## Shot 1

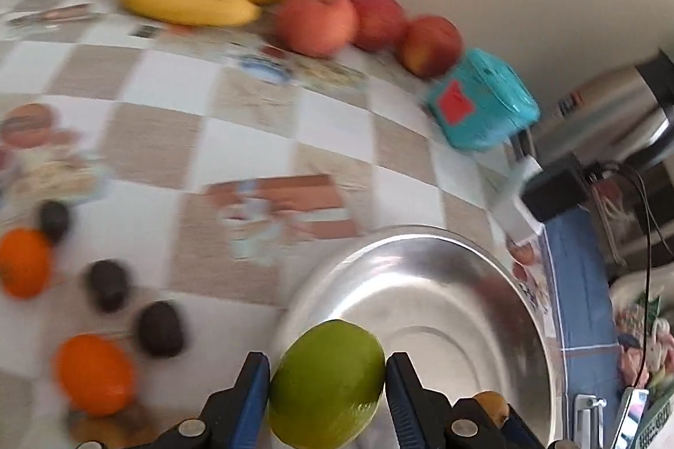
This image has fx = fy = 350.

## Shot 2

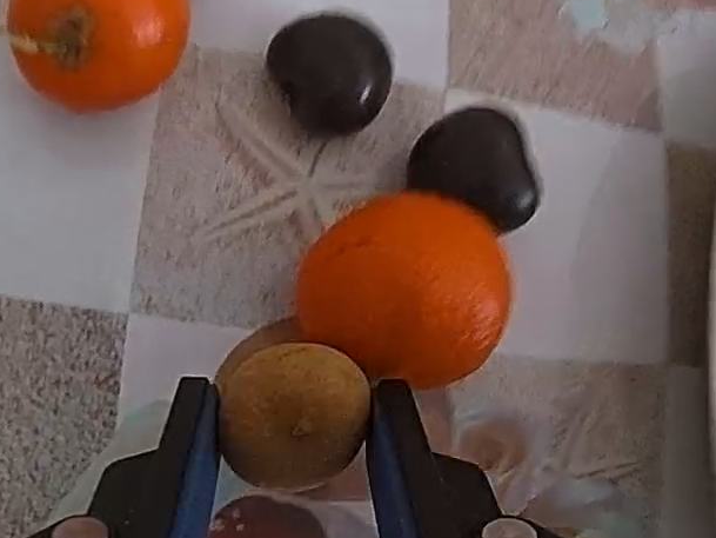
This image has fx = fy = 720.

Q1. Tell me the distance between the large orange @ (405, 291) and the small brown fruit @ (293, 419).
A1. Approx. 2.9 centimetres

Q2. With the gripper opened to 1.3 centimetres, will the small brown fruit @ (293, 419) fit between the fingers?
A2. No

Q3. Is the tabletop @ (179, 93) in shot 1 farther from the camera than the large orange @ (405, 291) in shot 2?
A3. Yes

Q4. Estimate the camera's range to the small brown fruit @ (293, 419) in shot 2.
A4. Approx. 11.4 centimetres

